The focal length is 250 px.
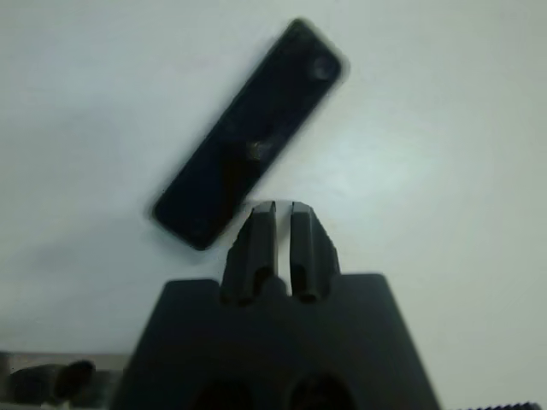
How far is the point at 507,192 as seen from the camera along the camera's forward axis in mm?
137

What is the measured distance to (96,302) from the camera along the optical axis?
11.1 cm

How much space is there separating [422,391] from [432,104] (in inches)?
4.85

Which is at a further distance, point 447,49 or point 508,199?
point 508,199

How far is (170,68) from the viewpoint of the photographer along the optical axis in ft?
0.326

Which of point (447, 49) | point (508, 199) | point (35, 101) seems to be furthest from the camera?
point (508, 199)

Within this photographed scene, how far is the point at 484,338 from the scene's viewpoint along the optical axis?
15.6 centimetres

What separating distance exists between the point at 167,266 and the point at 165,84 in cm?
7.6

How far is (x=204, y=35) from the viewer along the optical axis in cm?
9.9

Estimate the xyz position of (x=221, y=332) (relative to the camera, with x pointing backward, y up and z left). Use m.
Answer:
(-0.052, -0.023, 0.012)

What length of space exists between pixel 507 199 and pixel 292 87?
13.2 centimetres

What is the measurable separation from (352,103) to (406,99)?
26 mm

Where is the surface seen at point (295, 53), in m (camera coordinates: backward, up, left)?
(-0.099, 0.065, -0.005)

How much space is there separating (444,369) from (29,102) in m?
0.249

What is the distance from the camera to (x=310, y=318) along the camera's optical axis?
54 millimetres

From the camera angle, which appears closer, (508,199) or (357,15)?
(357,15)

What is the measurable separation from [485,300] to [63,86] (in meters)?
0.235

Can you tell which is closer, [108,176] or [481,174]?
[108,176]

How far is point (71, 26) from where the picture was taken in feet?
0.299

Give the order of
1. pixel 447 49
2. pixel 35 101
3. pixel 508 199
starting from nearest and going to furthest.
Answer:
pixel 35 101, pixel 447 49, pixel 508 199

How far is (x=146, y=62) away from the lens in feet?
0.320

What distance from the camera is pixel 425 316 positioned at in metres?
0.144

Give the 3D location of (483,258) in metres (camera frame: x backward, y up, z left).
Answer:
(-0.143, -0.022, -0.115)
